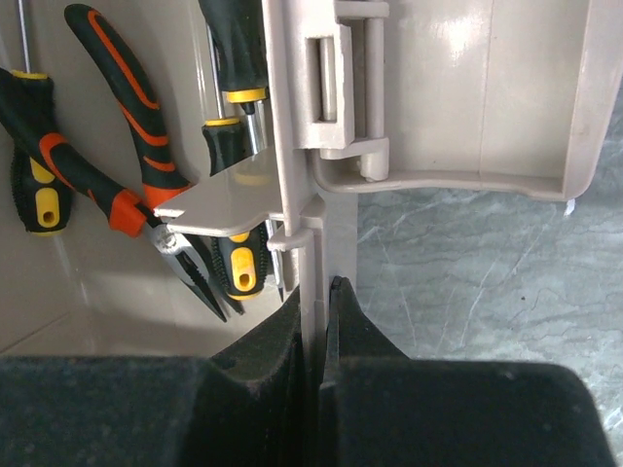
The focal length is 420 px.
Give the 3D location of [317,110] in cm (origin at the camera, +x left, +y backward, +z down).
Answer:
(-0.1, -9.1, -2.7)

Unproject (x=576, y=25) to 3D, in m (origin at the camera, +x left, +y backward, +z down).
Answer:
(-0.058, -0.088, -0.046)

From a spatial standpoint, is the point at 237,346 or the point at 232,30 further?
the point at 232,30

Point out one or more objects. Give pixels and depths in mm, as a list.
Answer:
- pliers (116,185): 209 mm

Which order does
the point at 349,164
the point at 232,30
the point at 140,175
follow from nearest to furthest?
the point at 349,164
the point at 232,30
the point at 140,175

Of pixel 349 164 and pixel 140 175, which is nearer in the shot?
pixel 349 164

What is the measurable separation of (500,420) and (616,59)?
90mm

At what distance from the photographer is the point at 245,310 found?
23.2 centimetres

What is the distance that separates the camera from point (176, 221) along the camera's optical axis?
0.122 meters

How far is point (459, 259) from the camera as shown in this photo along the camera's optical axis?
0.193 metres

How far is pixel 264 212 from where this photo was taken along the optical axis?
0.379 feet

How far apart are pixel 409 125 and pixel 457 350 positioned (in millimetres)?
145

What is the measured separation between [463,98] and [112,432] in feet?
0.330

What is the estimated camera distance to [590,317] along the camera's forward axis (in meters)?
0.182

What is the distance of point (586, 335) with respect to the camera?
186mm

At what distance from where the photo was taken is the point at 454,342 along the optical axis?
21.1 cm

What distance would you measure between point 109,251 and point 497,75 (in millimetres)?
225

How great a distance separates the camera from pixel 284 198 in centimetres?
9.8
